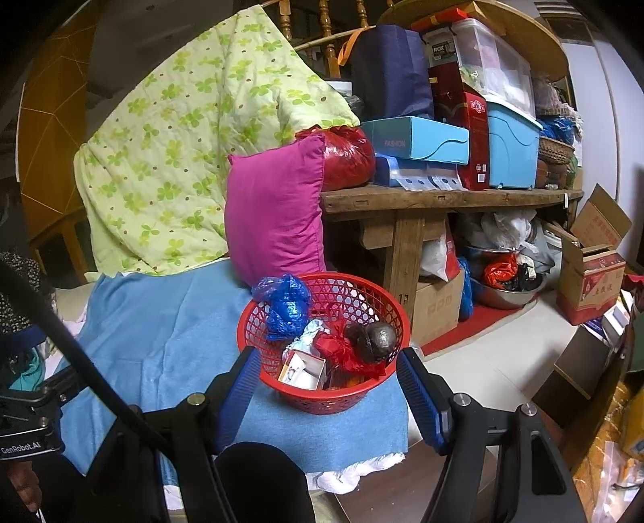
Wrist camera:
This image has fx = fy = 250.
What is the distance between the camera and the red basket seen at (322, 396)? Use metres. approx. 0.245 metres
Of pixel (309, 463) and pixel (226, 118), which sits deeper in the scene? pixel (226, 118)
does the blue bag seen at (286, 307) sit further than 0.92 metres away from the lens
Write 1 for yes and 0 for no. 0
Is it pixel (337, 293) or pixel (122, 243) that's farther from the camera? pixel (122, 243)
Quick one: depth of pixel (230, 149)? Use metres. approx. 0.815 metres
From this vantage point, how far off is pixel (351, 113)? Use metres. approx. 0.608 metres
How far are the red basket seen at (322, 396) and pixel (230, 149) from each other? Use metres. approx. 0.937 metres
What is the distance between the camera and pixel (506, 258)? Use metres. approx. 0.931 metres
